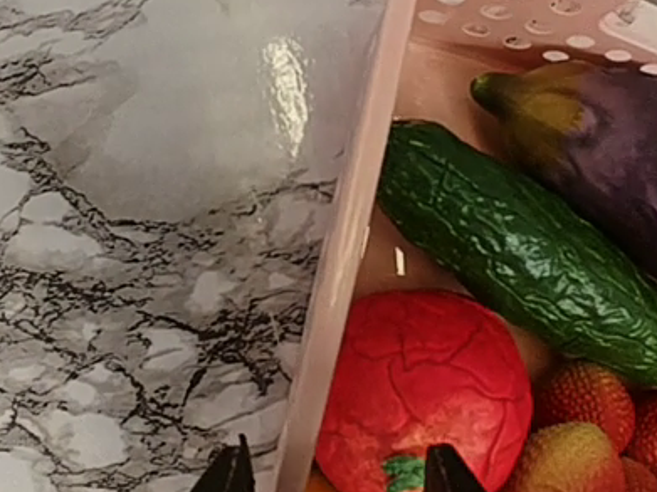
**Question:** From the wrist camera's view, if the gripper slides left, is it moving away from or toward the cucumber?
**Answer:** away from

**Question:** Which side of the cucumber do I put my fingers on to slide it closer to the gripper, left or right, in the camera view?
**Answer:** right

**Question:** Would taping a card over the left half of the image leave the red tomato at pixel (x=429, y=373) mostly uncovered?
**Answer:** yes

